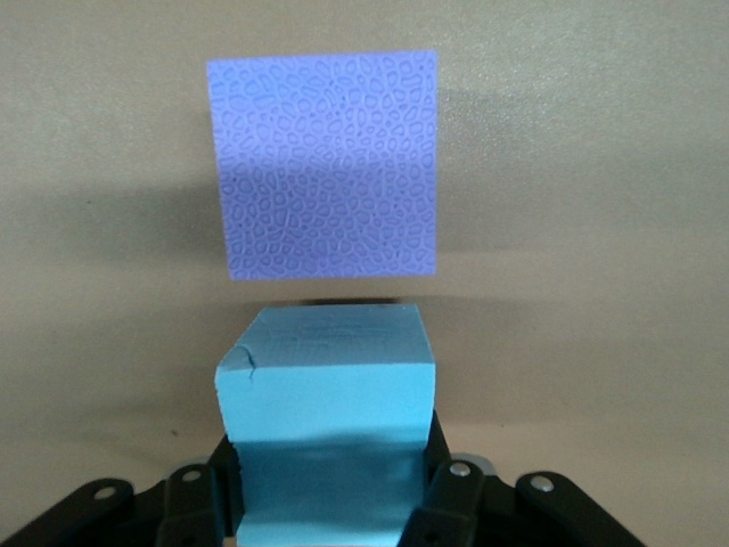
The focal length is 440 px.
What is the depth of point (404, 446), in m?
0.131
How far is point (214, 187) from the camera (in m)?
0.182
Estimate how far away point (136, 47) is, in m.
0.168
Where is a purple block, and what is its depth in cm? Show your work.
Position in the image: (325, 137)
Endpoints: (321, 56), (327, 277)
Span in the image = sqrt((327 - 321)^2 + (277 - 56)^2) = 221 px
Actual span: about 5.8 cm
Depth = focal length * actual span / span in the image = 440 * 5.8 / 221 = 11.5 cm
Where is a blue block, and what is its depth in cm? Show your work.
Position in the image: (325, 386)
Endpoints: (225, 426), (430, 424)
Span in the image = sqrt((430 - 225)^2 + (426 - 424)^2) = 205 px
Actual span: about 5.9 cm
Depth = focal length * actual span / span in the image = 440 * 5.9 / 205 = 12.7 cm
